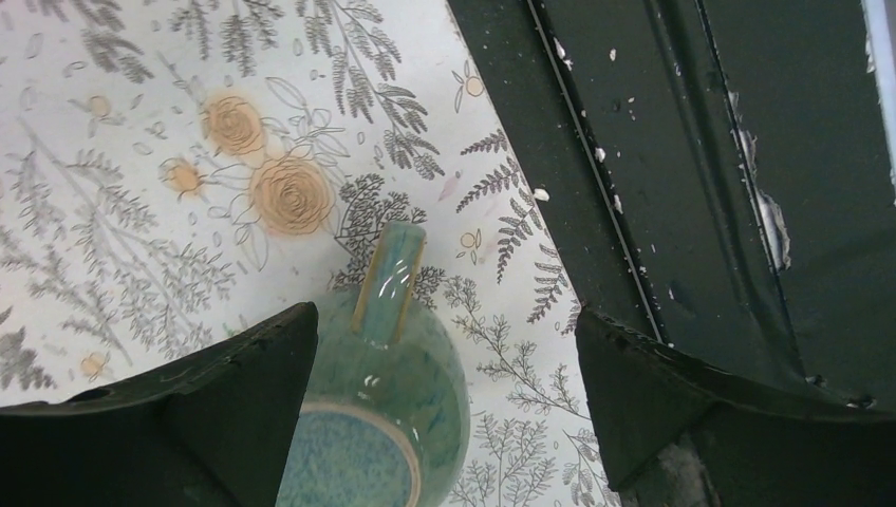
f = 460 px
If I drag the black base rail at x=676, y=190 straight away from the mug at x=396, y=370, which way does it move in the image, left or right?
right

If a tool sweeps the black base rail at x=676, y=190 rightward in the camera image, does the black base rail at x=676, y=190 get closer to the mug at x=396, y=370?
no

